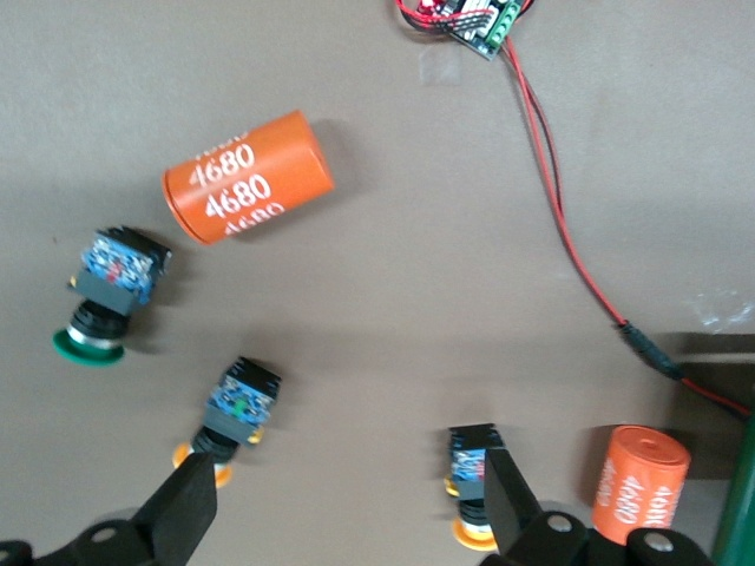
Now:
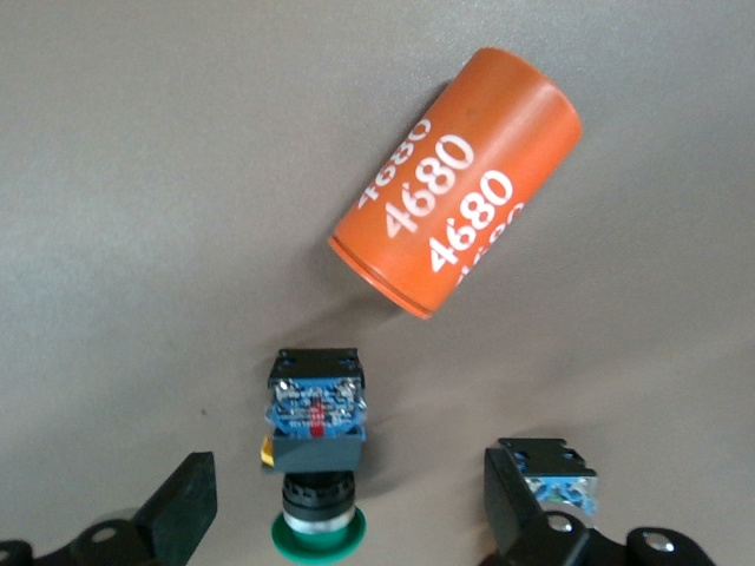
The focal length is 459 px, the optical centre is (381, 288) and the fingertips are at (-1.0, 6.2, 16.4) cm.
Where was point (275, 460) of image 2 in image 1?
[76, 284]
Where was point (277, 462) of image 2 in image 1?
[77, 286]
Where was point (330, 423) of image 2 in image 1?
[120, 278]
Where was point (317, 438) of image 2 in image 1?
[108, 282]
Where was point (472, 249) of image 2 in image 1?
[236, 214]
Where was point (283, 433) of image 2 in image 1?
[89, 270]
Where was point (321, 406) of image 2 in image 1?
[119, 264]
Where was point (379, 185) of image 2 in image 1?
[204, 154]
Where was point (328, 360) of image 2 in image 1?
[142, 243]
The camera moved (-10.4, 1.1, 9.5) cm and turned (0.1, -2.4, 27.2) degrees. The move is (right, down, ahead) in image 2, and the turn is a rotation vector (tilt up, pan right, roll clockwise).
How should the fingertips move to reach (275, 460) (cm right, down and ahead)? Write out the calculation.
Same point in image 1: (76, 284)
Lens distortion: small
With the camera's turn undone = (76, 284) rotated by (-0.1, 2.4, -27.2) degrees = (133, 417)
Parallax in x = 133 − 275 = -142 px
Pixels from centre = 133 − 381 = -248 px
Depth = (focal length × move right − pixels from centre × move ahead) ÷ parallax = (459 × (-10.4) − (-248) × 9.5) ÷ (-142) = (-4773.6 − (-2356)) ÷ (-142) = -2417.6 ÷ (-142) = 17.0 cm
Right of the camera = (x − centre x) × depth ÷ focal length = (275 − 381) × 17.0 ÷ 459 = -3.9 cm
Down from the camera = (y − centre y) × depth ÷ focal length = (460 − 288) × 17.0 ÷ 459 = 6.4 cm
Offset = (right, down, depth) − fingertips = (-3.9, 6.4, 17.0) − (-1.0, 6.2, 16.4) = (-2.9, 0.2, 0.6) cm
Between the fingers? maybe
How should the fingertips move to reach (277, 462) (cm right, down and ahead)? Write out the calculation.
Same point in image 1: (77, 286)
Lens distortion: small
With the camera's turn undone = (77, 286) rotated by (-0.1, 2.4, -27.2) degrees = (135, 418)
Parallax in x = 135 − 277 = -142 px
Pixels from centre = 135 − 381 = -246 px
Depth = (focal length × move right − pixels from centre × move ahead) ÷ parallax = (459 × (-10.4) − (-246) × 9.5) ÷ (-142) = (-4773.6 − (-2337)) ÷ (-142) = -2436.6 ÷ (-142) = 17.2 cm
Right of the camera = (x − centre x) × depth ÷ focal length = (277 − 381) × 17.2 ÷ 459 = -3.9 cm
Down from the camera = (y − centre y) × depth ÷ focal length = (462 − 288) × 17.2 ÷ 459 = 6.5 cm
Offset = (right, down, depth) − fingertips = (-3.9, 6.5, 17.2) − (-1.0, 6.2, 16.4) = (-2.9, 0.3, 0.8) cm
Between the fingers? maybe
